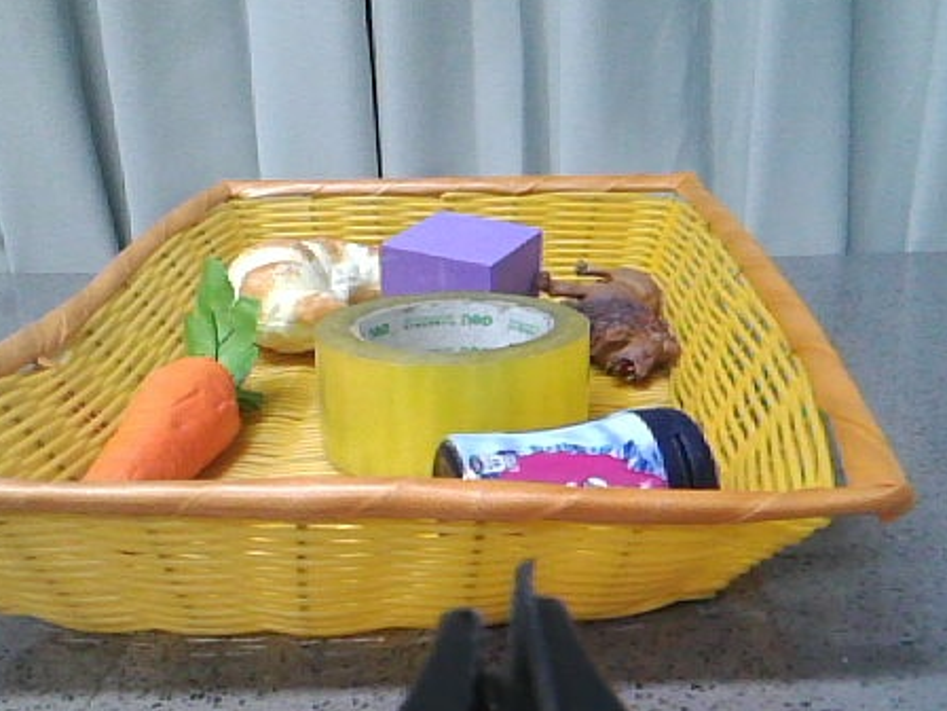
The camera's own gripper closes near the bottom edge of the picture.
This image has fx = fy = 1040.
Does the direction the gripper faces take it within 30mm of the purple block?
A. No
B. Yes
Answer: A. No
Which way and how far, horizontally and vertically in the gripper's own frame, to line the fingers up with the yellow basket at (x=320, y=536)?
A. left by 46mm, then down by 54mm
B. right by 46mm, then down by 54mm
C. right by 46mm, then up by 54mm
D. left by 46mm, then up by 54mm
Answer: A. left by 46mm, then down by 54mm
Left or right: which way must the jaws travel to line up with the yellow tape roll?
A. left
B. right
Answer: A. left
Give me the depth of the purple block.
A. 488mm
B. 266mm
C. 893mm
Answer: A. 488mm
